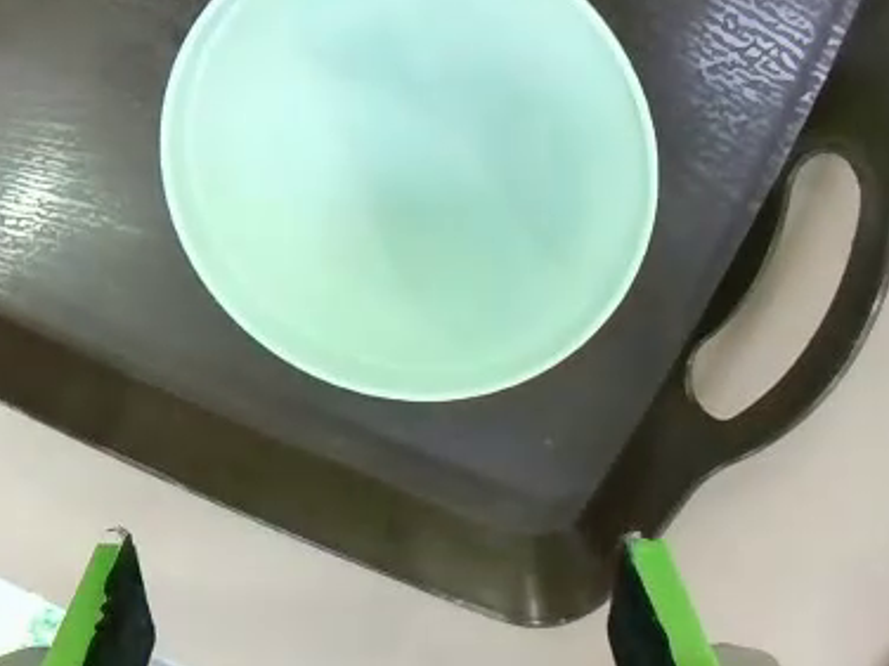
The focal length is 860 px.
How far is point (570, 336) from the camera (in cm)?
19.4
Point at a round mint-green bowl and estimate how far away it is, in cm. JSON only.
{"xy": [410, 159], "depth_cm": 22.3}
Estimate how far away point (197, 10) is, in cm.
23.3
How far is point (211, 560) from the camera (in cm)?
35.2
